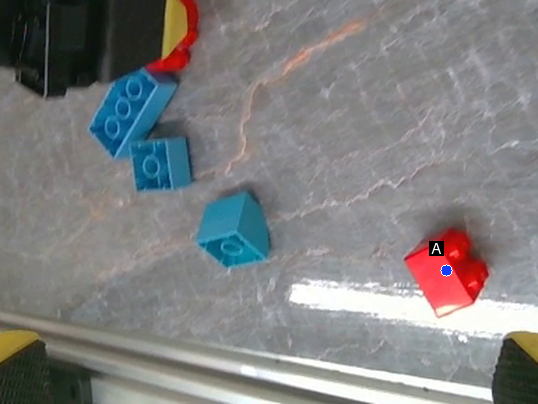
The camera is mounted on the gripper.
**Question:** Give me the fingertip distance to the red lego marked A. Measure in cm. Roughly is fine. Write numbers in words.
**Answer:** eighteen centimetres

